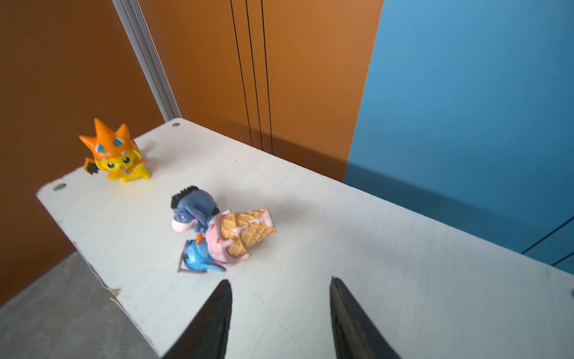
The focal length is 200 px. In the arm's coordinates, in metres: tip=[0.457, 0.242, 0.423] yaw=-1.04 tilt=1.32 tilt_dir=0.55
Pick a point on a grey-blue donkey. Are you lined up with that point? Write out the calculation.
Grey-blue donkey: pixel (190, 211)
Going straight down, the gripper lands at: (282, 327)
Gap right in the image ≈ -0.073 m
Gap up in the image ≈ 0.068 m
Image right, in the arm's axes = (cos(yaw), sin(yaw)) = (cos(-1.04), sin(-1.04)) = (0.506, -0.862)
Image up, in the arm's axes = (-sin(yaw), cos(yaw)) = (0.862, 0.506)
Move = gap right · image right + gap up · image up = -0.073 · (0.506, -0.862) + 0.068 · (0.862, 0.506) = (0.022, 0.097) m
New position = tip + move = (0.457, 0.242) + (0.022, 0.097) = (0.479, 0.339) m
Distance to move = √(0.022² + 0.097²) = 0.099 m
Lined up (within 0.02 m)? 0.099 ≥ 0.02, so no
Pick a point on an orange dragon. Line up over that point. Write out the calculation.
Orange dragon: pixel (117, 152)
Going straight down, the gripper lands at: (282, 327)
Gap right in the image ≈ -0.160 m
Gap up in the image ≈ 0.126 m
Image right, in the arm's axes = (cos(yaw), sin(yaw)) = (cos(-1.04), sin(-1.04)) = (0.506, -0.862)
Image up, in the arm's axes = (-sin(yaw), cos(yaw)) = (0.862, 0.506)
Move = gap right · image right + gap up · image up = -0.160 · (0.506, -0.862) + 0.126 · (0.862, 0.506) = (0.028, 0.202) m
New position = tip + move = (0.457, 0.242) + (0.028, 0.202) = (0.485, 0.444) m
Distance to move = √(0.028² + 0.202²) = 0.204 m
Lined up before the move (within 0.02 m)? 0.204 ≥ 0.02, so no
